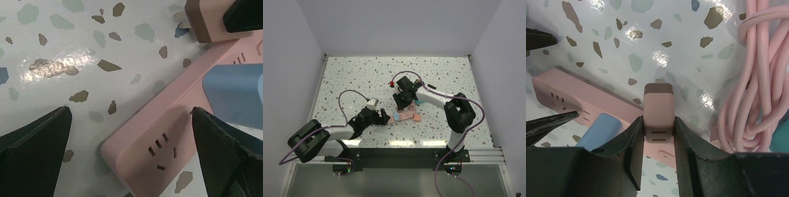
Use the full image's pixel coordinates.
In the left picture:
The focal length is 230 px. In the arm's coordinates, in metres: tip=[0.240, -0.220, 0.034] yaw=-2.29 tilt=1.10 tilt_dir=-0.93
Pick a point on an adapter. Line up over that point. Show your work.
Adapter: pixel (245, 96)
Spot straight below the gripper: (119, 113)
Error right in the image ≈ 0.057 m
Error up in the image ≈ 0.008 m
Image right, in the arm's axes = (cos(yaw), sin(yaw)) = (cos(-2.29), sin(-2.29)) = (-0.659, -0.752)
Image up, in the arm's axes = (-sin(yaw), cos(yaw)) = (0.752, -0.659)
Move = error right × image right + error up × image up = 0.057 × (-0.659, -0.752) + 0.008 × (0.752, -0.659) = (-0.032, -0.048) m
Target = tip + move = (0.240, -0.220) + (-0.032, -0.048) = (0.208, -0.268) m
Length of the move = √((-0.032)² + (-0.048)²) = 0.058 m
Lined up before moving (within 0.02 m)? 0.058 ≥ 0.02, so no
